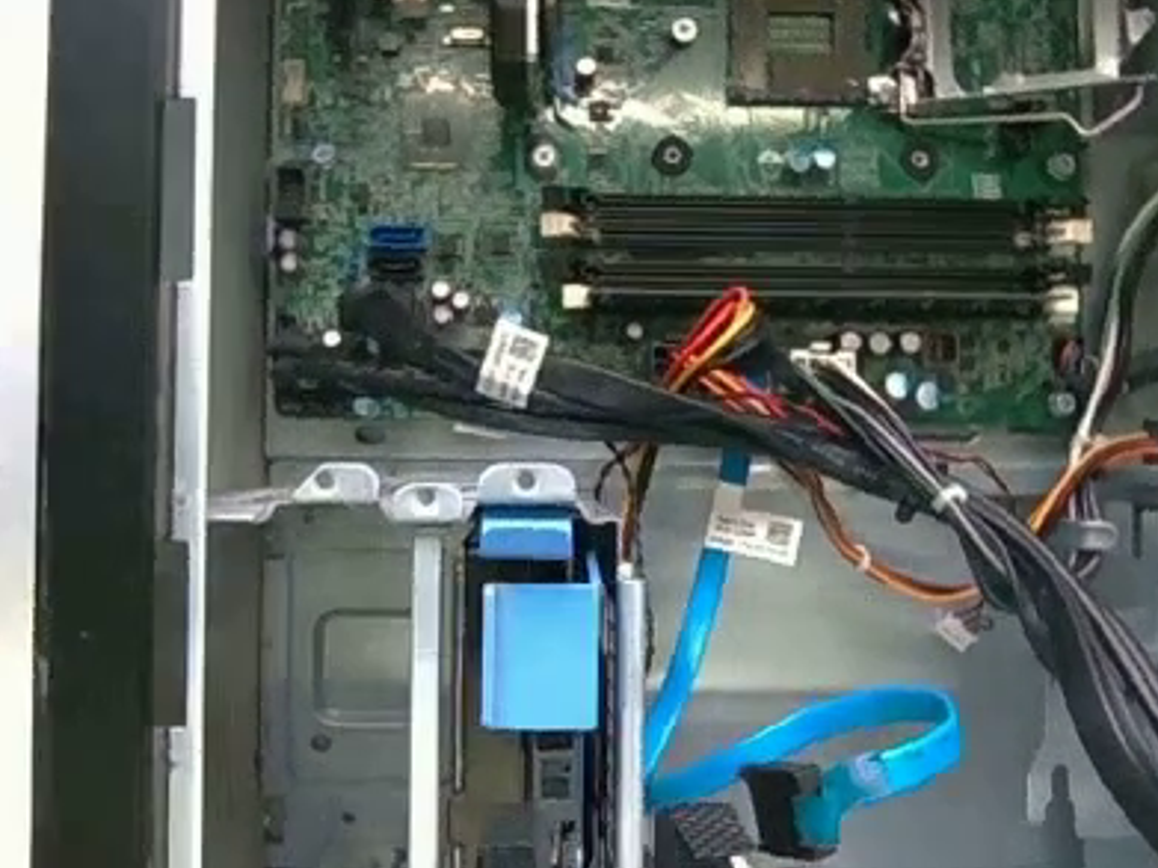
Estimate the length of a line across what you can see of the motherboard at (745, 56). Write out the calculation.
Real size ≈ 24.6 cm
Opposite edges: (279, 56), (1120, 56)
Size in pixels = 1120 − 279 = 841 px
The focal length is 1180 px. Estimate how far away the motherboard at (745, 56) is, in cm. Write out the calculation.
Depth = focal length × real size ÷ size in pixels = 1180 × 24.6 ÷ 841 = 34.5 cm
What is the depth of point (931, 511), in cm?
29.8
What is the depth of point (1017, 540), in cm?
28.8
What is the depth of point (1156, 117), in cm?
35.0
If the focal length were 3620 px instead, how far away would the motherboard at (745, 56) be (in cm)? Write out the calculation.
Depth = focal length × real size ÷ size in pixels = 3620 × 24.6 ÷ 841 = 105.9 cm
